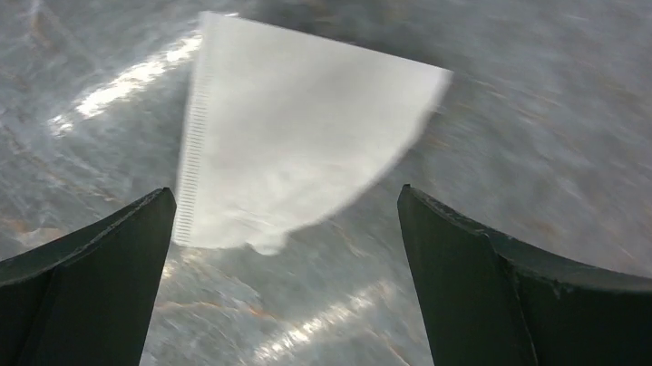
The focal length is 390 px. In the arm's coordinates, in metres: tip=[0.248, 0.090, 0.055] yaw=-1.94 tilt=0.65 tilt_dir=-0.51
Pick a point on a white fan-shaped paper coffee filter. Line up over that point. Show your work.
White fan-shaped paper coffee filter: pixel (300, 139)
Where the gripper would land: (276, 164)
Gap right in the picture ≈ 0.012 m
Gap up in the picture ≈ 0.013 m
Picture right, in the arm's axes = (cos(yaw), sin(yaw)) = (cos(-1.94), sin(-1.94)) = (-0.361, -0.933)
Picture up, in the arm's axes = (-sin(yaw), cos(yaw)) = (0.933, -0.361)
Move = gap right × picture right + gap up × picture up = 0.012 × (-0.361, -0.933) + 0.013 × (0.933, -0.361) = (0.008, -0.016) m
Goal = tip + move = (0.248, 0.090) + (0.008, -0.016) = (0.256, 0.074) m
Distance to move = √(0.008² + (-0.016)²) = 0.018 m
Lined up before moving (within 0.02 m)? 0.018 < 0.02, so yes
